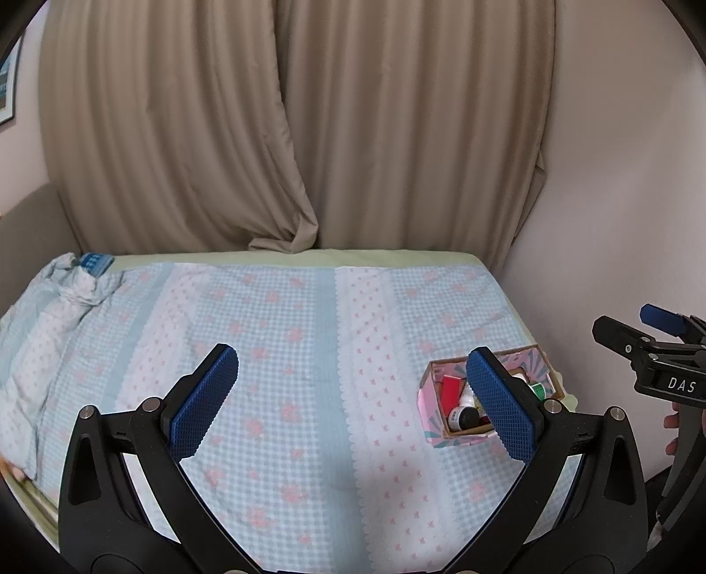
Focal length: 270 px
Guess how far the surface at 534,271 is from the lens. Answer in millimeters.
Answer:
About 877 millimeters.
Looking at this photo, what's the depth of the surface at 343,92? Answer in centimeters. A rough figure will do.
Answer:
The camera is 69 centimeters from the surface at 343,92.
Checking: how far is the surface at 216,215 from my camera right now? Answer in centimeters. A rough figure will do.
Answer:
Estimated at 92 centimeters.
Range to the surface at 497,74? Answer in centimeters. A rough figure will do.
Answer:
Its depth is about 65 centimeters.
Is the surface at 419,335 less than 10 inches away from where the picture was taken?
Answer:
no
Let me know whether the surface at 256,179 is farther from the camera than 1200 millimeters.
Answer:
no
